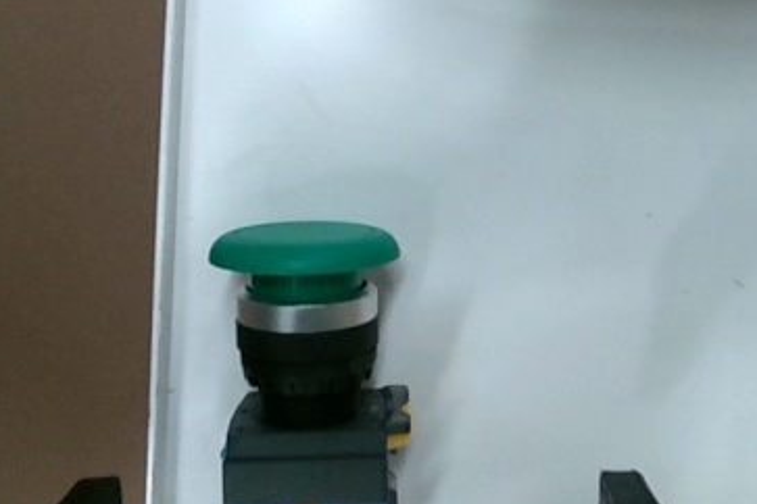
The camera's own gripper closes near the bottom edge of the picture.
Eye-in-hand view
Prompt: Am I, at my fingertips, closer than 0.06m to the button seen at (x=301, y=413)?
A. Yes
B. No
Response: A. Yes

